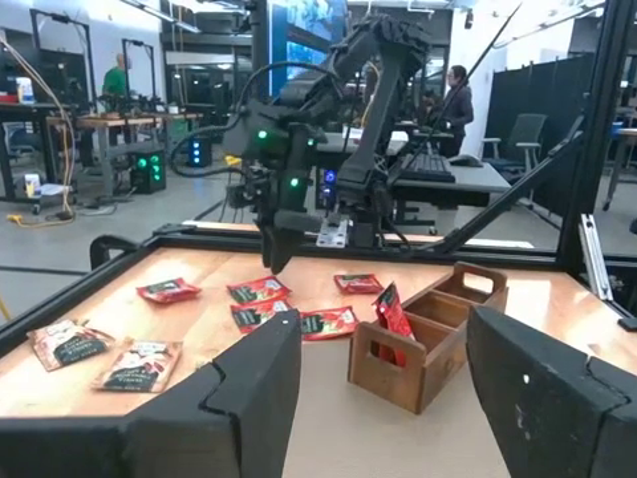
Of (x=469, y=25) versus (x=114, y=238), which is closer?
(x=114, y=238)

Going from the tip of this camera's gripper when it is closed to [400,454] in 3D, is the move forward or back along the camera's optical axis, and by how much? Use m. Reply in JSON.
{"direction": "forward", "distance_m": 0.225}

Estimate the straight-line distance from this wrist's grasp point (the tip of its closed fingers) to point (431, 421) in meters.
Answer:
0.307

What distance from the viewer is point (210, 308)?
1.845 feet

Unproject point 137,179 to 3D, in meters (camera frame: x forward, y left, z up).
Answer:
(4.830, 1.987, 0.649)

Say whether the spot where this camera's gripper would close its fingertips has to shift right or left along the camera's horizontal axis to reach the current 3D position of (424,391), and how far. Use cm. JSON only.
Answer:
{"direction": "right", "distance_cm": 7.8}

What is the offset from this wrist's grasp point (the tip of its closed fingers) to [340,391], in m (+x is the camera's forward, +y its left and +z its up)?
(0.298, -0.005, -0.124)

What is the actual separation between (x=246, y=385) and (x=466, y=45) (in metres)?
4.848

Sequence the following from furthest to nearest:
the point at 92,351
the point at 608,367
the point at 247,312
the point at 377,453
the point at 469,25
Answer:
the point at 469,25 > the point at 247,312 > the point at 92,351 > the point at 377,453 > the point at 608,367

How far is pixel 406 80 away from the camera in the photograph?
711mm

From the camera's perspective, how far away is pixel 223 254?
75.9 cm

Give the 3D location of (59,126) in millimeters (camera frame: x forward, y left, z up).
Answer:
(4036, 2368, 1025)

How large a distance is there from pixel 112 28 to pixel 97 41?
21.2 centimetres

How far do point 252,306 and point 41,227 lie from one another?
3795 mm

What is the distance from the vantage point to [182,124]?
5.133 m

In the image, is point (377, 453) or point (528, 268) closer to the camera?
point (377, 453)

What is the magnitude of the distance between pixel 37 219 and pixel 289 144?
406.5cm

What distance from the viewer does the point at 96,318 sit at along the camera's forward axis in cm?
52.6

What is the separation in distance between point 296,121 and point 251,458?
0.541 metres

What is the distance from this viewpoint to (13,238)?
11.113ft

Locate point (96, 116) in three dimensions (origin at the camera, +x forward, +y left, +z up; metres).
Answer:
(4.252, 2.143, 1.186)

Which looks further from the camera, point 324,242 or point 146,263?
point 324,242

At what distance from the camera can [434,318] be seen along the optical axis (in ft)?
1.686

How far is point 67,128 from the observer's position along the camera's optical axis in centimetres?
399.7

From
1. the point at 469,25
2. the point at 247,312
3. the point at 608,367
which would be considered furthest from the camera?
the point at 469,25

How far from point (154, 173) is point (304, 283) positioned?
4658 millimetres

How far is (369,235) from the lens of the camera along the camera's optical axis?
765mm
